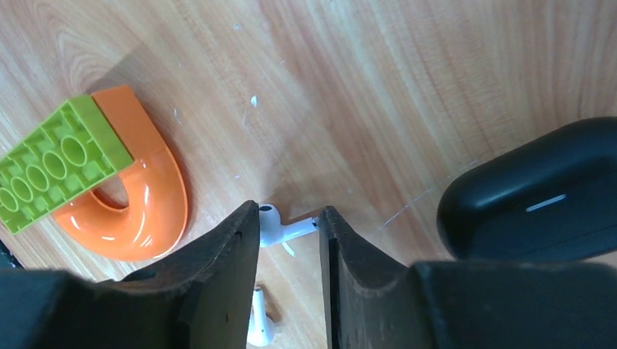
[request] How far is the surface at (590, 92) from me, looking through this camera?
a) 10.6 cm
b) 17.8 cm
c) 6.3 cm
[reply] a
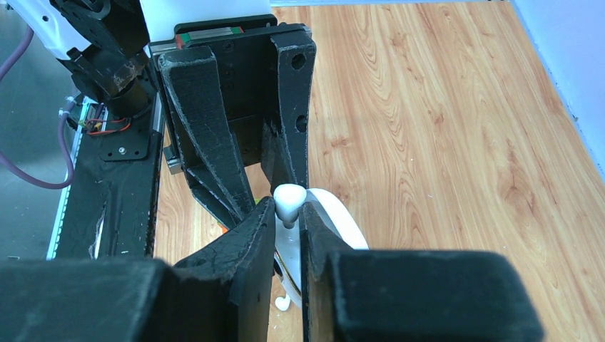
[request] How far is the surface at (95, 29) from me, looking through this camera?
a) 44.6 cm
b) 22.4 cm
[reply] b
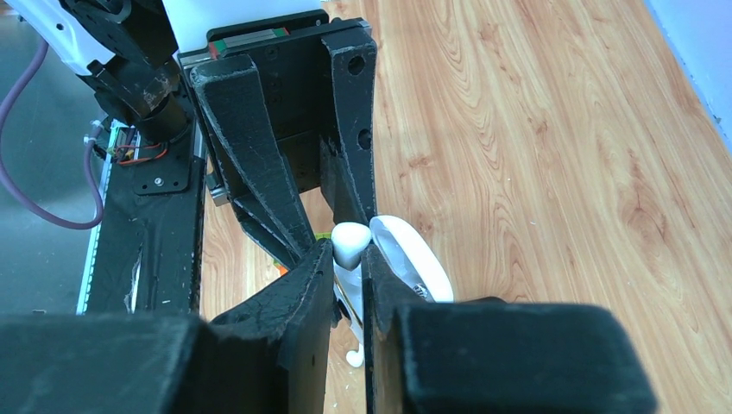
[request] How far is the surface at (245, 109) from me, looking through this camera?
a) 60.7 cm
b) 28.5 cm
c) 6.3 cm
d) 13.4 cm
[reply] d
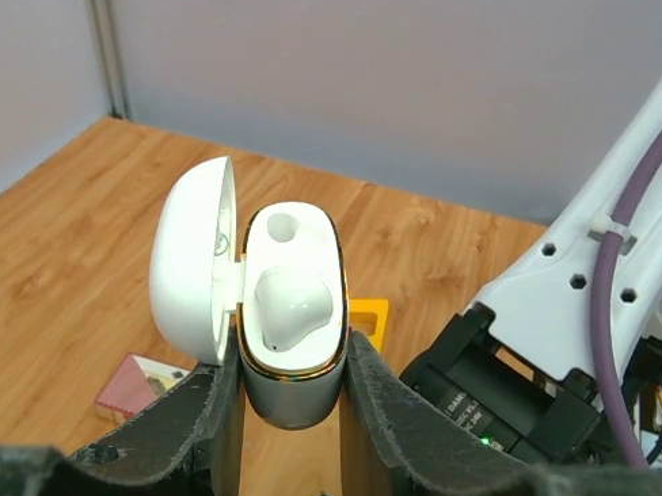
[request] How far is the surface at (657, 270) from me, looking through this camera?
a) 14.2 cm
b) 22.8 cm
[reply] b
